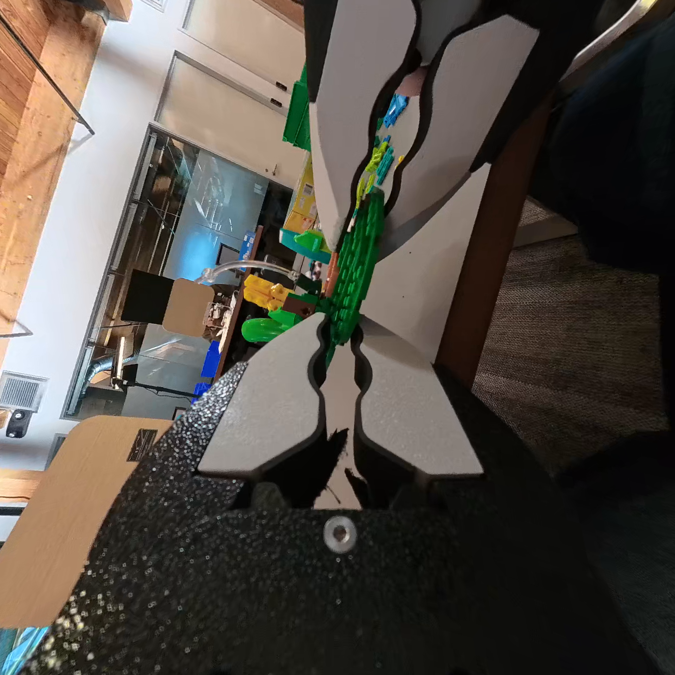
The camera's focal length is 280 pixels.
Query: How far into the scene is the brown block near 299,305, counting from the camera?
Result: 14.6 cm
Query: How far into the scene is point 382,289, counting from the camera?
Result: 25.6 cm
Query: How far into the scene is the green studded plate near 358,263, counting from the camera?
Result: 11.5 cm
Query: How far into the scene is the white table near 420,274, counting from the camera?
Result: 20.5 cm
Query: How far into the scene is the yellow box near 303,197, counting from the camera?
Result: 70.2 cm
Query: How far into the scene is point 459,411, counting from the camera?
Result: 7.8 cm
